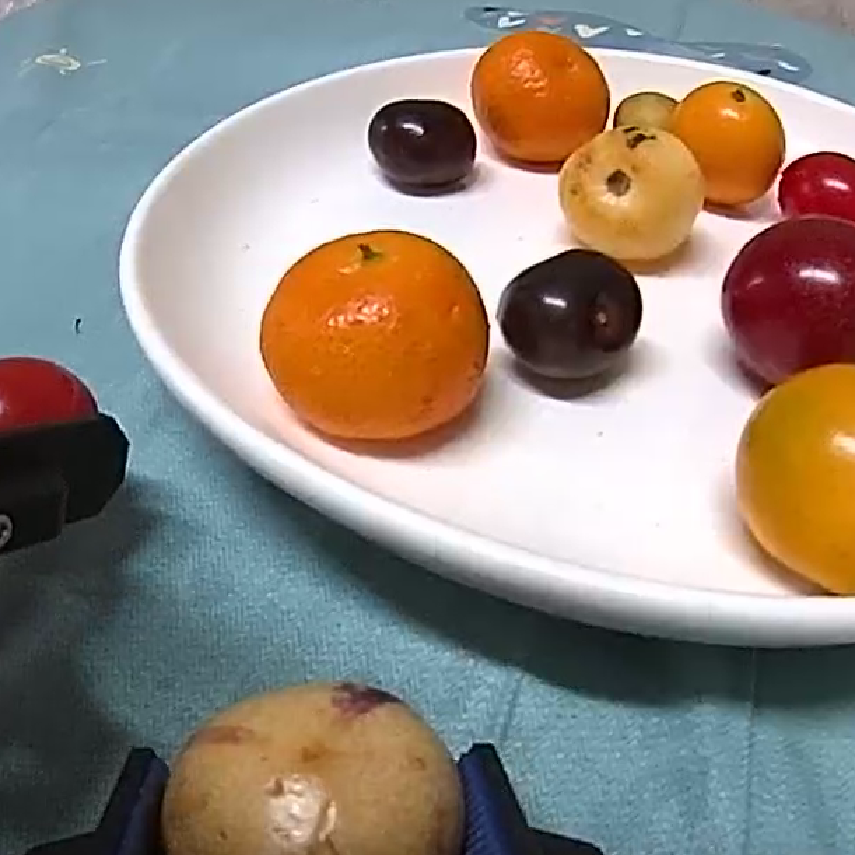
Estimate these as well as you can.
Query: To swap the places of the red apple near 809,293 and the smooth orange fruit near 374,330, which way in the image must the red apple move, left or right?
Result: Left.
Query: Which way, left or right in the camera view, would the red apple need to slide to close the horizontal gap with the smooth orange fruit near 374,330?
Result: Left.
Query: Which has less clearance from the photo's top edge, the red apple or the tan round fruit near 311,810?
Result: The red apple.
